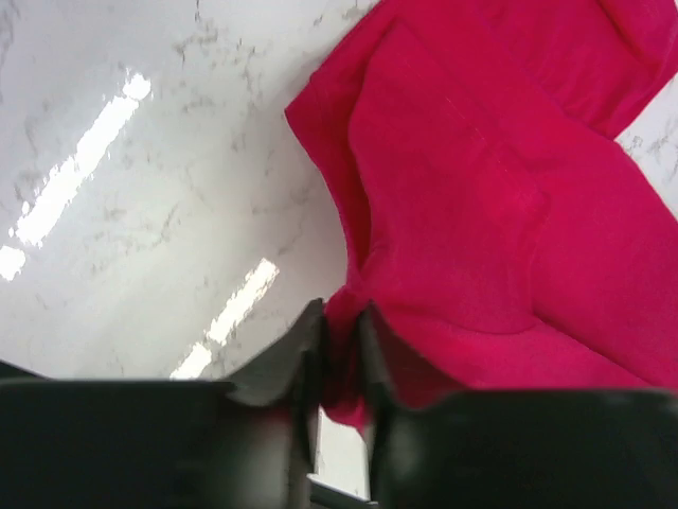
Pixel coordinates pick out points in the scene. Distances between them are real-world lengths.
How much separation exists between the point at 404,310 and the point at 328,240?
0.068 m

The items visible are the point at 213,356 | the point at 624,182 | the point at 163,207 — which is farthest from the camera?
the point at 624,182

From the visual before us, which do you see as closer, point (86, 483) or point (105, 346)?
point (86, 483)

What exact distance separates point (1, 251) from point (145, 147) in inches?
3.57

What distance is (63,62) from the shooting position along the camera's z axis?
7.82 inches

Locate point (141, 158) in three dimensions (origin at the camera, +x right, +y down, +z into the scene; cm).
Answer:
(-11.0, -5.3, 22.3)

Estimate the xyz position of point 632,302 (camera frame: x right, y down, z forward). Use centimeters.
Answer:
(26.9, 4.3, 38.3)

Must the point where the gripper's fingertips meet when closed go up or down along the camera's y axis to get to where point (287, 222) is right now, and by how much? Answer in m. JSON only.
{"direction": "up", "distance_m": 0.040}

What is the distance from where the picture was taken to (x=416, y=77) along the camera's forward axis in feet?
0.825

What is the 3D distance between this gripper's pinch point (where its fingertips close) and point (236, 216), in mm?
126

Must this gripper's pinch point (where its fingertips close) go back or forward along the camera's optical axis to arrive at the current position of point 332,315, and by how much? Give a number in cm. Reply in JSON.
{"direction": "back", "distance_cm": 2.0}

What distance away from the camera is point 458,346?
30.2cm

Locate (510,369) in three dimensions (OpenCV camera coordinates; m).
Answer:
(0.130, 0.089, 0.325)

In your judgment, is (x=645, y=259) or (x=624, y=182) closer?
(x=624, y=182)

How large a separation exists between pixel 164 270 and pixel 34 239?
2.60 inches

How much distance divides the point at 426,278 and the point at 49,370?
0.235 m

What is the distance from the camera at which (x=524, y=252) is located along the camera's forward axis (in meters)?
0.316

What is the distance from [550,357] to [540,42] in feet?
0.790

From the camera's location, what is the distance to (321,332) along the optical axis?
115mm

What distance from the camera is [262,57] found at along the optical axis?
0.229 m

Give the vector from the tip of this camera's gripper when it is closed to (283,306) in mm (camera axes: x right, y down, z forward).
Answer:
(-40, 15, 129)

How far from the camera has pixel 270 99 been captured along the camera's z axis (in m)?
0.237

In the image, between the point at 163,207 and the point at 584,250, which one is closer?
the point at 163,207

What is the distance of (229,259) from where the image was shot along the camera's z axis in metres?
0.256

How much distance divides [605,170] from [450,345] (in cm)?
18.7

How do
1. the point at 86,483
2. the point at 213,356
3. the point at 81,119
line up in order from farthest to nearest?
the point at 213,356, the point at 81,119, the point at 86,483

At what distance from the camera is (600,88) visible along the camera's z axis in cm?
30.5
